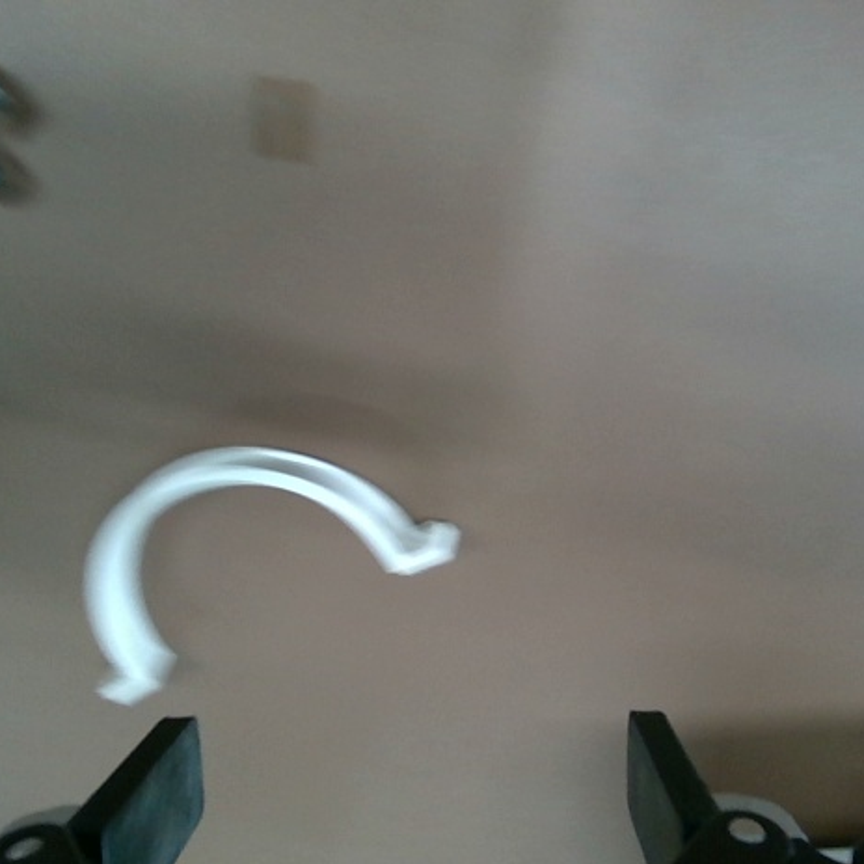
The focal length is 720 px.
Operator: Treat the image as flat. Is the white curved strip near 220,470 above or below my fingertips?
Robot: above
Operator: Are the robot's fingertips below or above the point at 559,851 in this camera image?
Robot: above
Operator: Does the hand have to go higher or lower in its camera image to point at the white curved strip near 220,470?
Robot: up
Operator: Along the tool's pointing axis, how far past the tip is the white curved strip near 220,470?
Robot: 17.2 cm
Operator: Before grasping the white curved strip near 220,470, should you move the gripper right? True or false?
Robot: false
